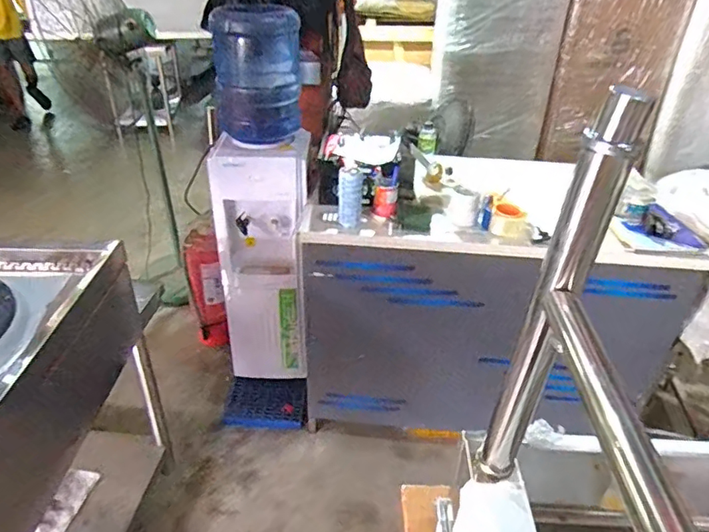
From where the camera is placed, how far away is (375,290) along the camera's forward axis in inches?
64.80

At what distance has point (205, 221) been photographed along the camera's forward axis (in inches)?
80.16

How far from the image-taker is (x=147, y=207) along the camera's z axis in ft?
8.955

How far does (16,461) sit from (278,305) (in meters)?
1.260

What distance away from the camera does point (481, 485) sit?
658 millimetres

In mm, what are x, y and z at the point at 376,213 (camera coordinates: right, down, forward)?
(65, -155, 1523)

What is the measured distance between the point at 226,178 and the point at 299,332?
2.199ft

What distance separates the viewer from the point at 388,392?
1885mm

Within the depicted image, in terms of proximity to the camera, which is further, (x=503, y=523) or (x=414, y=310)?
(x=414, y=310)

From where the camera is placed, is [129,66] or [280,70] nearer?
[280,70]

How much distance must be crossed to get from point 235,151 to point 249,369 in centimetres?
96.7

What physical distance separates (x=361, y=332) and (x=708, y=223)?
1.099m

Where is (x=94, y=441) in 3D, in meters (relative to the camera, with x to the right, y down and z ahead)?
(-0.894, 0.604, 1.758)

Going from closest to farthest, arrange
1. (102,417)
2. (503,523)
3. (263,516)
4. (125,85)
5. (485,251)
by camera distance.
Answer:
1. (503,523)
2. (485,251)
3. (263,516)
4. (102,417)
5. (125,85)

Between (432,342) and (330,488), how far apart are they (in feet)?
2.040

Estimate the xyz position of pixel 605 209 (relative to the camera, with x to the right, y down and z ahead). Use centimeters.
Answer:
(21.2, -4.7, 44.3)

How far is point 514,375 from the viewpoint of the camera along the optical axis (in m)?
0.569

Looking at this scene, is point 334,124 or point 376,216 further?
point 334,124

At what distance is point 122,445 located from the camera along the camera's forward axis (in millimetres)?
1740

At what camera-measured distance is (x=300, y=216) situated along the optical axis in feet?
5.577

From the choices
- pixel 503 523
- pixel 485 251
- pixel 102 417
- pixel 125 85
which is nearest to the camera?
pixel 503 523

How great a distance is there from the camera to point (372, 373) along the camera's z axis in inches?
72.14

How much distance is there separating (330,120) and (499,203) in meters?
0.861
